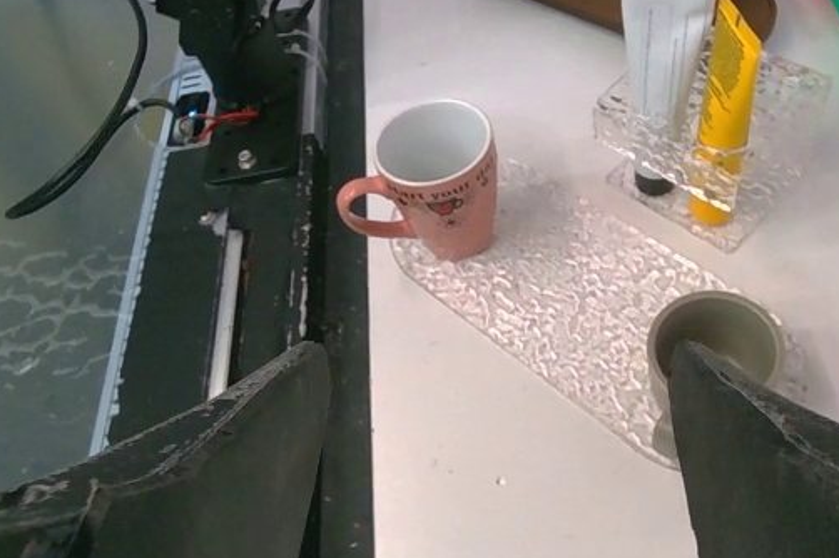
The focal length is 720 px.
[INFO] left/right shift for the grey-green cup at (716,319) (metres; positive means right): +0.112
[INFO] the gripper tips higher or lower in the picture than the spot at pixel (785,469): higher
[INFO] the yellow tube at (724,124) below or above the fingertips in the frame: above
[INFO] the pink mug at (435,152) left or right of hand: left
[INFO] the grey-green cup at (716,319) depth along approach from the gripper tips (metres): 0.139
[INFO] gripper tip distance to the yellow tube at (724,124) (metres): 0.283
